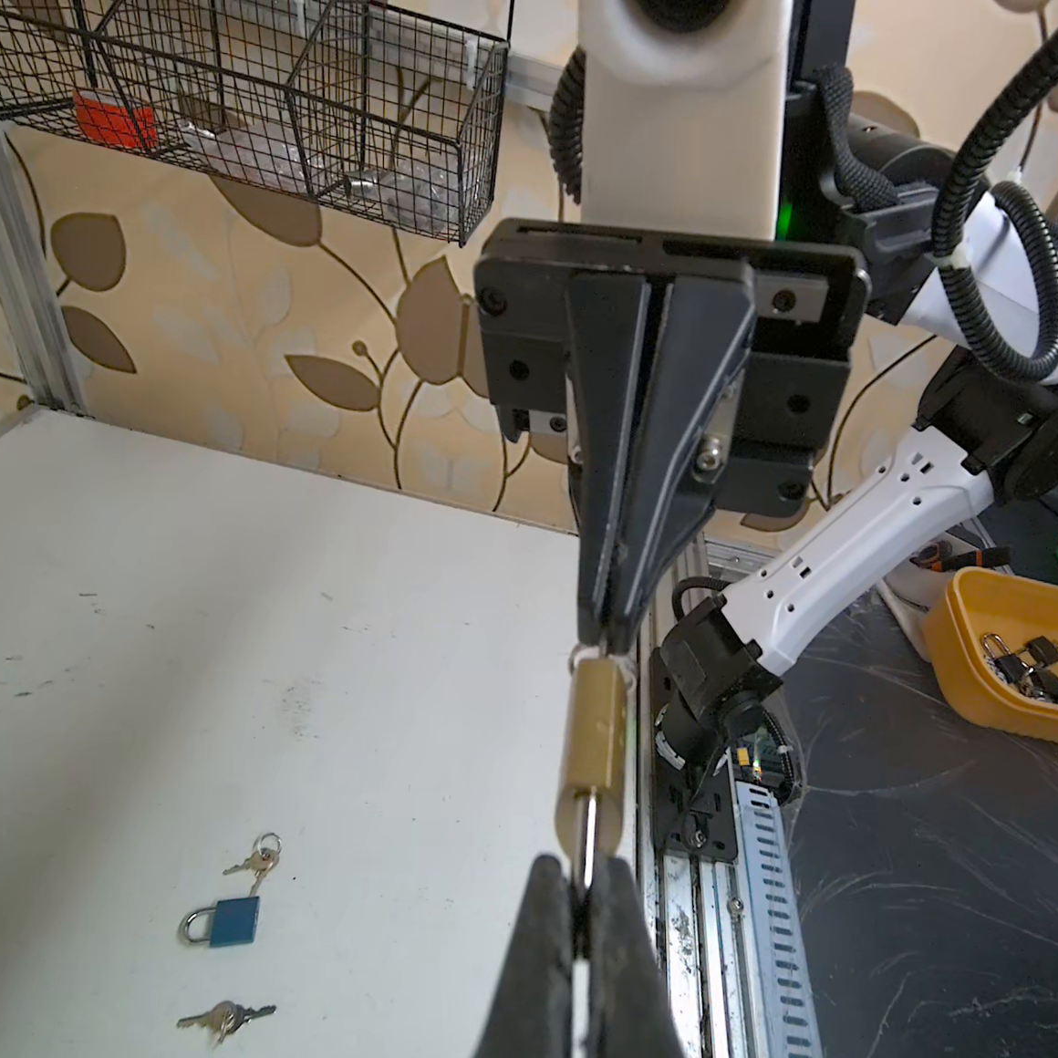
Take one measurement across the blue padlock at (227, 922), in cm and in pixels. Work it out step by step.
Physical size ≈ 4.7 cm
Edges: (180, 928), (257, 919)
Size in pixels = sqrt((257 - 180)^2 + (928 - 919)^2) = 78 px
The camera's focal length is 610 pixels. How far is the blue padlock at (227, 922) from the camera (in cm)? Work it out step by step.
Distance from the camera = focal length * physical size / size in pixels = 610 * 4.7 / 78 = 36.8 cm
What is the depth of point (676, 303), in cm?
13.8
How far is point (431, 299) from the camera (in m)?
0.664
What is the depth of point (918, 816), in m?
0.569
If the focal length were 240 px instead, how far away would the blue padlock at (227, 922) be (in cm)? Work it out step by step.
Distance from the camera = focal length * physical size / size in pixels = 240 * 4.7 / 78 = 14.5 cm
